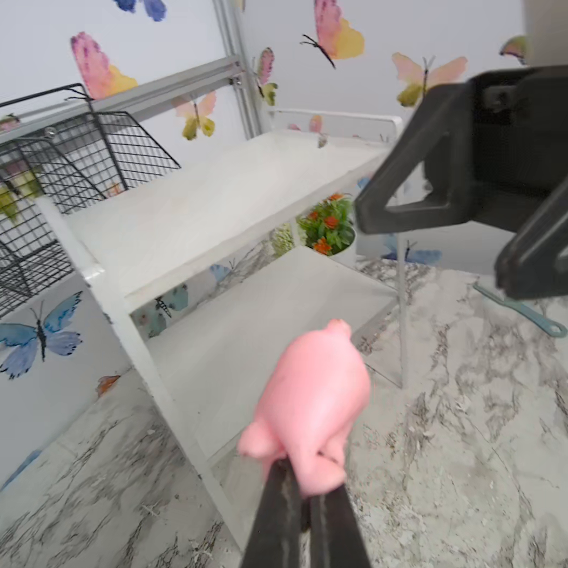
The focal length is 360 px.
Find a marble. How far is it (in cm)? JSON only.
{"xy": [477, 476], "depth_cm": 42.8}
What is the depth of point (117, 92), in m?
0.568
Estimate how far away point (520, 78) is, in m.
0.133
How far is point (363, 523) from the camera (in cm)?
40.9
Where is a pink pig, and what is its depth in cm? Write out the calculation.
Position in the image: (311, 435)
Opposite edges: (268, 381), (352, 423)
Size in pixels = √((352 - 268)² + (423 - 381)²) = 94 px
Physical size ≈ 2.3 cm
Depth = focal length · physical size / size in pixels = 360 · 2.3 / 94 = 8.8 cm
